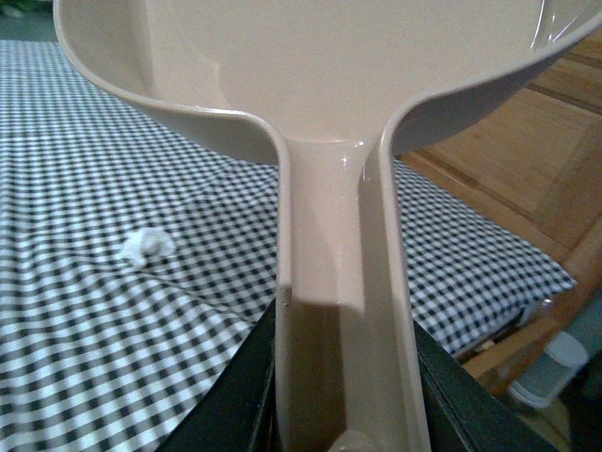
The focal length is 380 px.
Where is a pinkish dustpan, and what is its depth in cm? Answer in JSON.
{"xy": [340, 85], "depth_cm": 17.6}
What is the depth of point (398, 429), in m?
0.070
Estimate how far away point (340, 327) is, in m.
0.091
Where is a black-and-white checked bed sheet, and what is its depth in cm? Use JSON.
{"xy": [85, 169], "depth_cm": 62.2}
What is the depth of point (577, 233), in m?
0.659
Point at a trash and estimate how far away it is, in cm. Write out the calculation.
Position in the image: (147, 244)
Edge pixels: (117, 258), (168, 235)
Apparent size = sqrt((168 - 117)**2 + (258 - 235)**2) = 56 px
Real size ~ 7.3 cm
Depth = focal length * real size / apparent size = 380 * 7.3 / 56 = 49.5 cm
